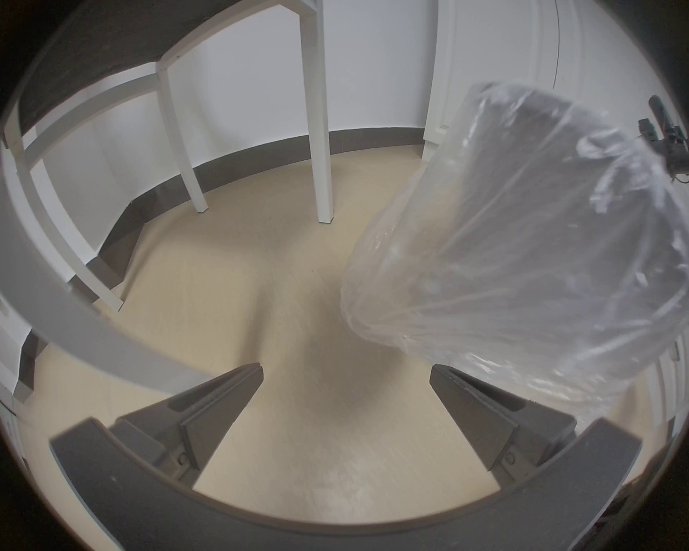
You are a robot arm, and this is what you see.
The image puts pixel (347, 308) at a depth of 0.25 m.
The scene depth at pixel (350, 226) is 0.36 m.
The depth of pixel (278, 382) is 0.19 m.
In camera coordinates, pixel (318, 287) has a depth of 0.27 m.
Measured from the camera, pixel (203, 332) is 0.22 m away.
Pixel (299, 178) sits 0.52 m from the camera.
The z-distance from the camera to pixel (303, 407) is 0.17 m.
